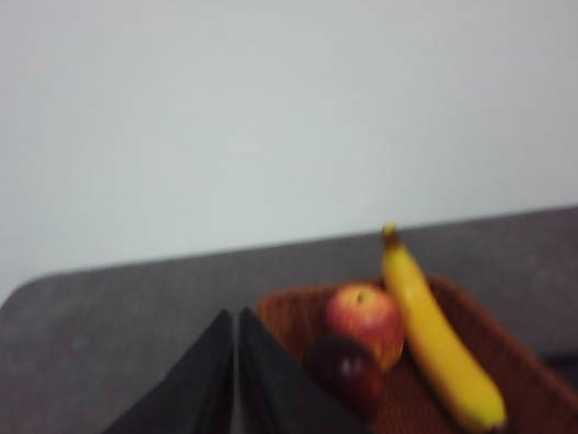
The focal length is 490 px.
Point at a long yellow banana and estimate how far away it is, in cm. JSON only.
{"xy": [470, 395], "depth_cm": 35.3}
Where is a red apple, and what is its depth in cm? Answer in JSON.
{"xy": [363, 313], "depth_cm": 42.1}
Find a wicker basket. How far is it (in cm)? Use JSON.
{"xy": [411, 422], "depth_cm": 38.1}
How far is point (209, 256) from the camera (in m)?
0.761
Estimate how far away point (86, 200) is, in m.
0.721
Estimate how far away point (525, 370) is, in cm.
36.1
